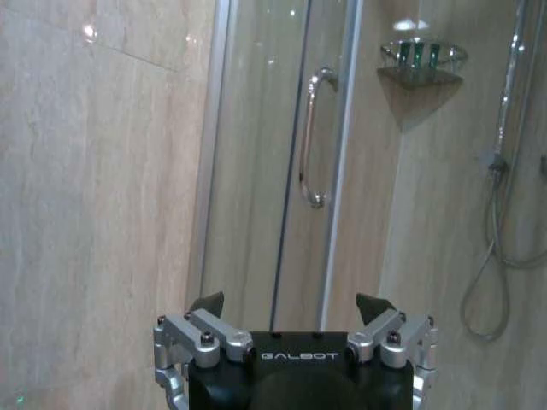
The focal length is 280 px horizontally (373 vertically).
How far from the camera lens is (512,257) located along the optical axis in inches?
34.21

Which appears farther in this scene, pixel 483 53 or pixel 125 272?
pixel 483 53

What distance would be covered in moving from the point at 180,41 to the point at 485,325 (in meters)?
1.140

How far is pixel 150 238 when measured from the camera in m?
0.711

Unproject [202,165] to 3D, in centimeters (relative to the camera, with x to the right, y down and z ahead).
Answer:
(-19.3, -9.2, 74.0)

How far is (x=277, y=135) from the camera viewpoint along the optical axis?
47.4 centimetres

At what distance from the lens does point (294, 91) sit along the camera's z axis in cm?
45.6

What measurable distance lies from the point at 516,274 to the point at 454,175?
0.317 m

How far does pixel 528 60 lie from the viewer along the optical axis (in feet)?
2.861

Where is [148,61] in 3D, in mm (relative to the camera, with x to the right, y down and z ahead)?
(-305, -273, 667)

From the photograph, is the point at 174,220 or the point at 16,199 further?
the point at 174,220

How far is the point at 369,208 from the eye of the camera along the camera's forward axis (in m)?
1.167

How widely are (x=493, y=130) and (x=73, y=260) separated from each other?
129.2 centimetres

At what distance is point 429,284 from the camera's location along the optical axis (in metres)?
1.069

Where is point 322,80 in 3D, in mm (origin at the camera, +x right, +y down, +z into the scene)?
(72, -146, 411)

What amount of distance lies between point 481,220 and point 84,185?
1195 mm

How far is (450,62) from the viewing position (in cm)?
106.5

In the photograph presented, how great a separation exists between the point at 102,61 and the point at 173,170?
23.6cm

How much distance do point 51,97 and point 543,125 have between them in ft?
4.331

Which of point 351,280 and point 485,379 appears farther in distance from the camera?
point 351,280

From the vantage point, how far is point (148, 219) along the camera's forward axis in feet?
2.310

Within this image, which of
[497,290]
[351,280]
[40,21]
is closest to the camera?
[40,21]

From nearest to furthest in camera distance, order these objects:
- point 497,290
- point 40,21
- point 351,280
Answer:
point 40,21, point 497,290, point 351,280
